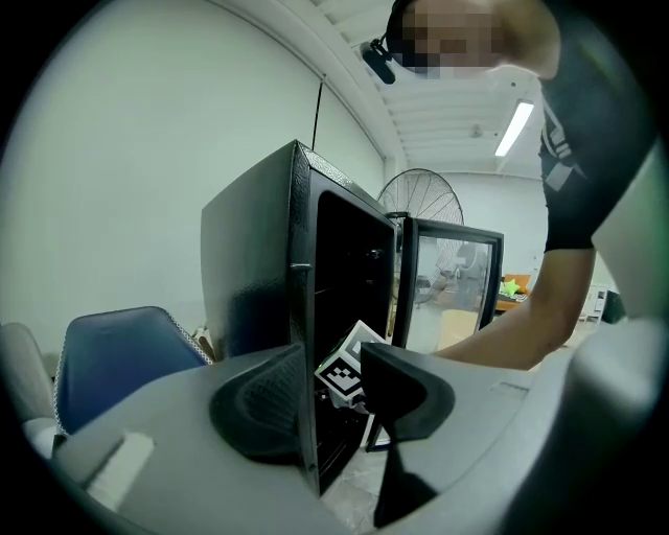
<question>What is the Euclidean distance between pixel (214, 178) and pixel (378, 191)? (in m) Round it. Format: JSON</question>
<answer>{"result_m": 2.20}</answer>
<question>hey which is further back, pixel (397, 171) or pixel (214, 178)
Format: JSON</question>
<answer>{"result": "pixel (397, 171)"}</answer>
<question>Given 0.3m, is pixel (479, 249) nearer the camera than that? Format: JSON</question>
<answer>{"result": false}</answer>
<question>Find the distance between pixel (378, 191) and the camera. (in m) Round it. Format: JSON</question>
<answer>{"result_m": 2.24}</answer>
